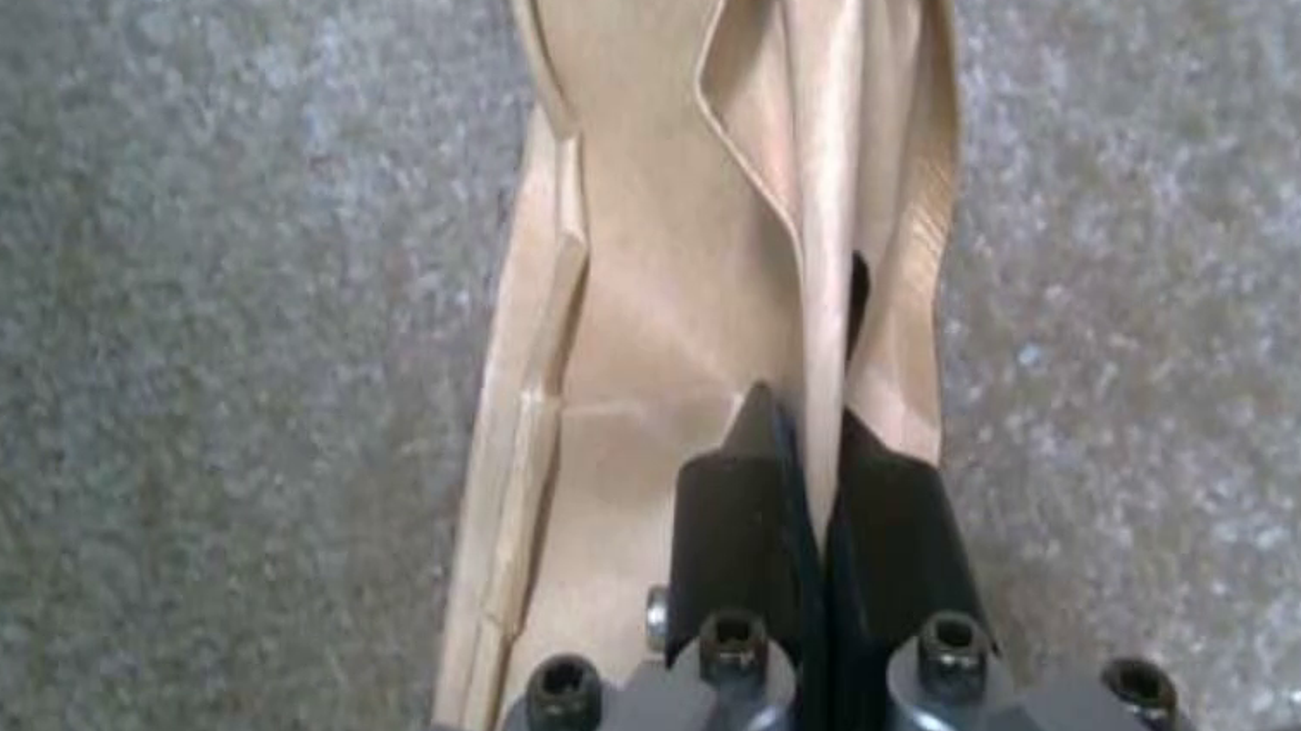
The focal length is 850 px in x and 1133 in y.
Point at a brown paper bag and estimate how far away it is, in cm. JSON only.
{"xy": [821, 38], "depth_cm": 12.9}
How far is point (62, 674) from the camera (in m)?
0.139
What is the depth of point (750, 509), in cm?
11.4
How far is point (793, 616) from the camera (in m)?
0.101
